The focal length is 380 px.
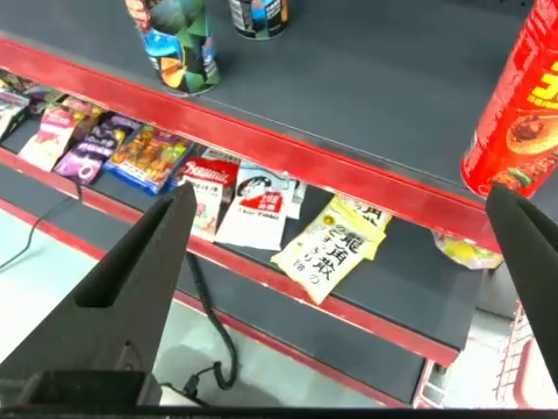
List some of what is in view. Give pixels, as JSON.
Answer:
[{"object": "black cable", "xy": [209, 314]}]

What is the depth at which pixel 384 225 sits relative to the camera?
2.484 ft

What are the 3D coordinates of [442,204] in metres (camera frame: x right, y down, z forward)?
(0.144, -0.004, 0.327)

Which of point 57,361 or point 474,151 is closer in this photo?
point 57,361

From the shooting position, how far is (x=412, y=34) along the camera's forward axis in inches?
17.66

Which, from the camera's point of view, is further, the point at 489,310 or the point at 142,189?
the point at 489,310

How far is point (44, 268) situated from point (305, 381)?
99.6 cm

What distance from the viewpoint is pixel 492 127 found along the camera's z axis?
0.854 ft

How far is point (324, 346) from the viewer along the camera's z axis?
1049 mm

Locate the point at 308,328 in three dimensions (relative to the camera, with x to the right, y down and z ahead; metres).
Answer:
(0.084, 0.338, 1.077)

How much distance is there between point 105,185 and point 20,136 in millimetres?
323

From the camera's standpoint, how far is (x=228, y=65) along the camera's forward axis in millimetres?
439

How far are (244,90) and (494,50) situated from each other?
292 millimetres

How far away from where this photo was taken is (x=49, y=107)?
1.004 meters

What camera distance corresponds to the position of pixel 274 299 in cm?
113.0

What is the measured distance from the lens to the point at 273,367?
1155 mm

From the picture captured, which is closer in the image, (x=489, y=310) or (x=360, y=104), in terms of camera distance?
(x=360, y=104)

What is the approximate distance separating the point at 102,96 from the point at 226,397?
37.75 inches
